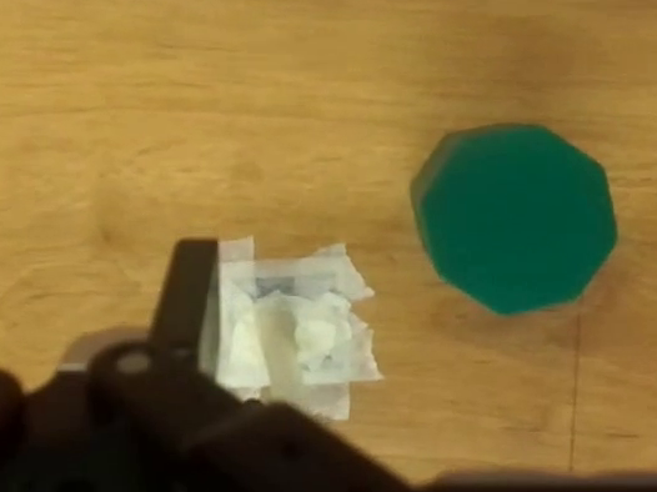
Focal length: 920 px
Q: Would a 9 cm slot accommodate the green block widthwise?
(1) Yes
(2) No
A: (1)
